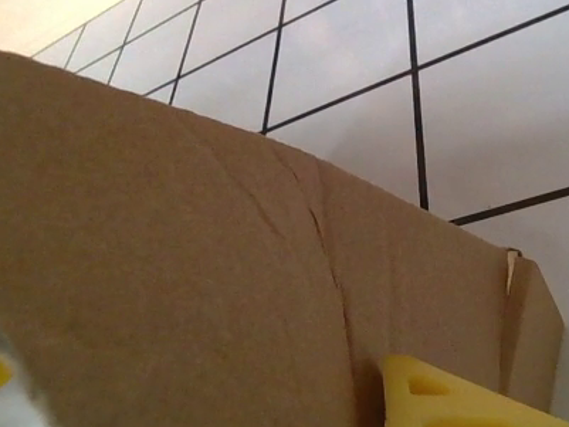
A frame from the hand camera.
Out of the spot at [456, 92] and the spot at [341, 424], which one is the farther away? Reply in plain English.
The spot at [456, 92] is the more distant one.
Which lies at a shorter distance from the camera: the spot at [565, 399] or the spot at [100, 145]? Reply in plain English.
It's the spot at [100, 145].
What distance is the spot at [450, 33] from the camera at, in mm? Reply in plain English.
285 mm or so.
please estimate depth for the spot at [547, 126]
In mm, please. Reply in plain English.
Roughly 221 mm.
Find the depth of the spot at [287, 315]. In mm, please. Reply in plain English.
Maybe 73 mm.
